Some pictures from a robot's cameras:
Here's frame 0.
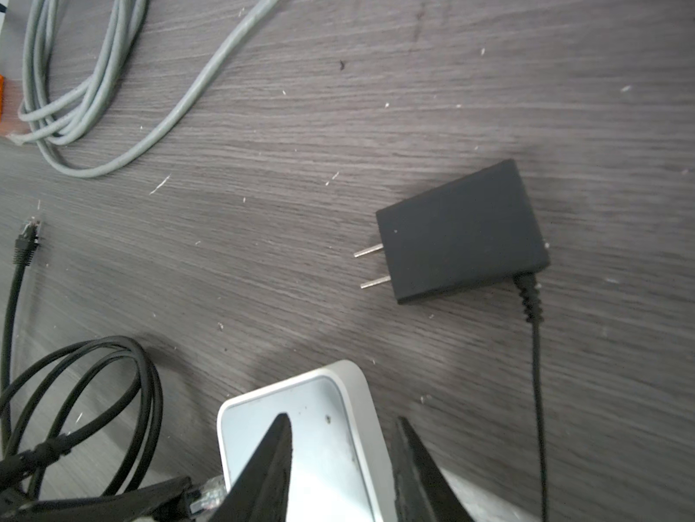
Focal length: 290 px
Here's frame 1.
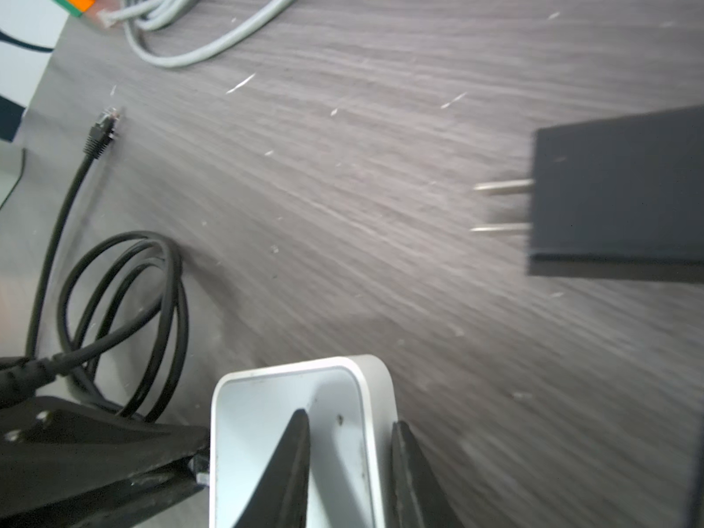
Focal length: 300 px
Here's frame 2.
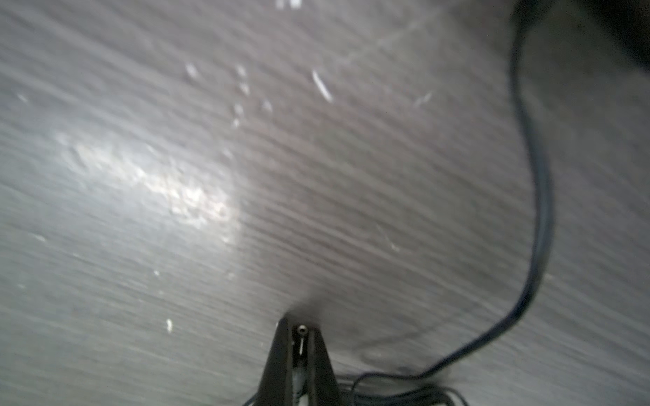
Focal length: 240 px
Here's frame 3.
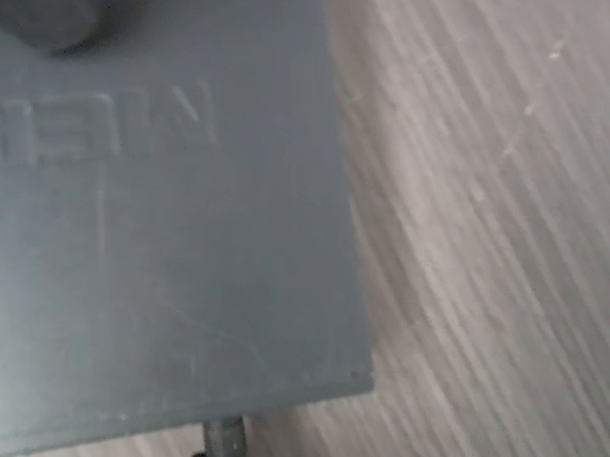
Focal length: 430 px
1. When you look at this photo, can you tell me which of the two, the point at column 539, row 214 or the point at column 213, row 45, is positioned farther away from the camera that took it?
the point at column 539, row 214
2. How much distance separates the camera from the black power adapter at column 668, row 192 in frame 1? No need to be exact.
6 centimeters
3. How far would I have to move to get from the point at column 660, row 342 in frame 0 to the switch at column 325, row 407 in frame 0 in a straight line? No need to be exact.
11 centimeters
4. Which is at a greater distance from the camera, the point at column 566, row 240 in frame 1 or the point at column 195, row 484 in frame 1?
the point at column 195, row 484 in frame 1
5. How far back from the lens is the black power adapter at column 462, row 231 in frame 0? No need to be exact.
10 centimeters
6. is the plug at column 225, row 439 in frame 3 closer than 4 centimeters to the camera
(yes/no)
no
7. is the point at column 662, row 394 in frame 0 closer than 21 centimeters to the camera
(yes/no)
yes
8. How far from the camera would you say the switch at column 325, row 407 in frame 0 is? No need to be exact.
11 centimeters
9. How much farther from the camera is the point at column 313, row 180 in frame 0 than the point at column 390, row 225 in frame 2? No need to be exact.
8 centimeters
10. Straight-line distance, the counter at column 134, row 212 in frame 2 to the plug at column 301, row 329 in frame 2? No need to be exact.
7 centimeters
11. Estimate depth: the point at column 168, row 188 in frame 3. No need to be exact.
8 centimeters
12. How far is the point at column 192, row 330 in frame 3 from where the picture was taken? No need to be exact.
8 centimeters
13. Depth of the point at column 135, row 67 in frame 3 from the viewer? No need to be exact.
8 centimeters
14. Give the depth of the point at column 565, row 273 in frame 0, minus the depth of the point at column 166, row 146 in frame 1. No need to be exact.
-11 centimeters
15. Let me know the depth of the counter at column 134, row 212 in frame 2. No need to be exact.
7 centimeters
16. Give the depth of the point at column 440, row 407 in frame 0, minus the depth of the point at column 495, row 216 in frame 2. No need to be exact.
4 centimeters
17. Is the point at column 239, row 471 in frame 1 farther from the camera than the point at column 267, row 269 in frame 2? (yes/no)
yes
